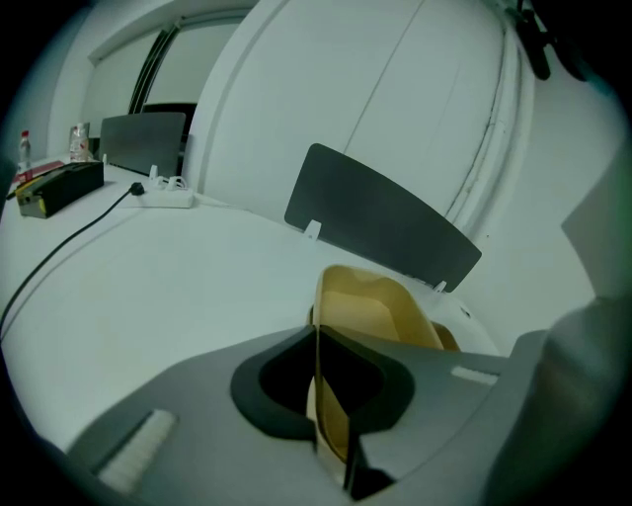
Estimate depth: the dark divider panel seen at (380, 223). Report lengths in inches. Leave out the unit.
16.7
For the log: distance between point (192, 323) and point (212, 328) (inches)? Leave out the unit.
1.0
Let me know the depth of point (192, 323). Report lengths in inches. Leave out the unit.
5.3
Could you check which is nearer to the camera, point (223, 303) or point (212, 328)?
point (212, 328)
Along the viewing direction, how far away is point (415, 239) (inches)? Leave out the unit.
17.3
